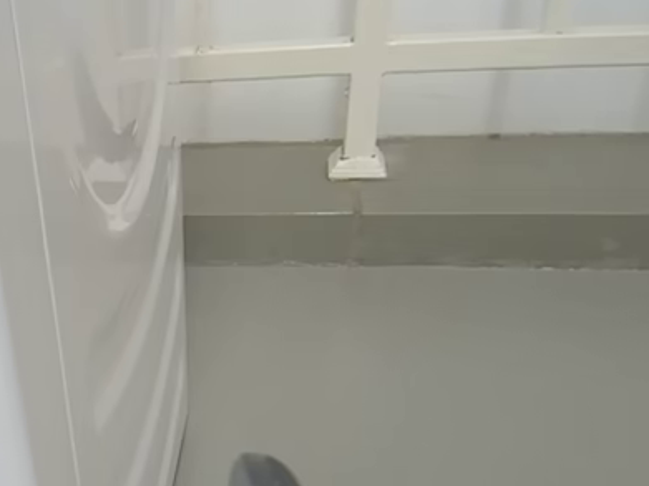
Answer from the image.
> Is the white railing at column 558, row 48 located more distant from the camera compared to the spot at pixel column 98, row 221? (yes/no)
Yes.
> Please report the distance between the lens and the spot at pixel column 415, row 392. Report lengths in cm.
Approx. 79.9 cm.
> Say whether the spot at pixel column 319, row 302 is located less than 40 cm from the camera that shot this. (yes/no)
No.
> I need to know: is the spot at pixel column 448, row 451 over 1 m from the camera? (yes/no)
No.
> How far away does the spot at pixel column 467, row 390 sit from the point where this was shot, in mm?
Approx. 810 mm.
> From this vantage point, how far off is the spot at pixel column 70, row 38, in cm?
Approx. 31.2 cm.
